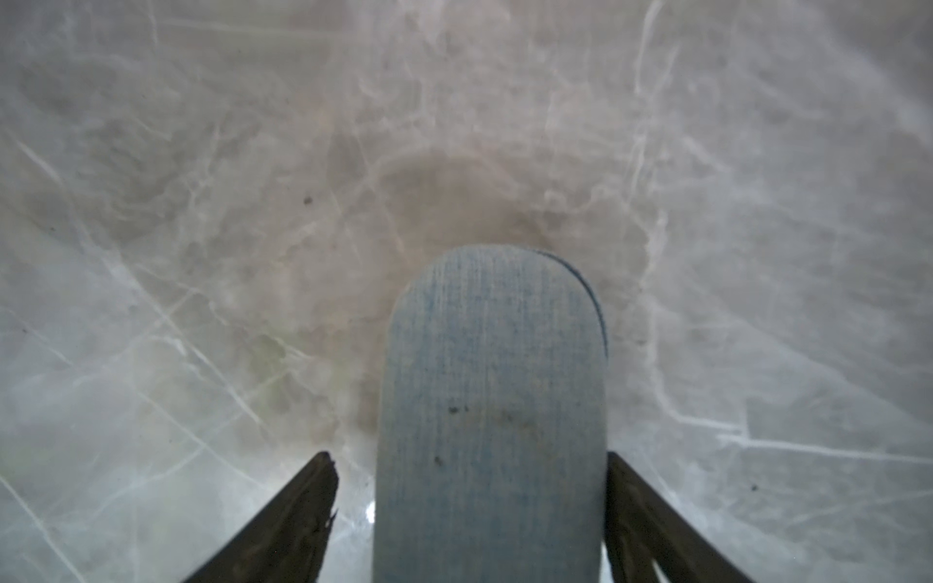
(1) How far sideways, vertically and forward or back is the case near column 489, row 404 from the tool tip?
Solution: It needs 6 mm right, 30 mm up and 5 mm back.
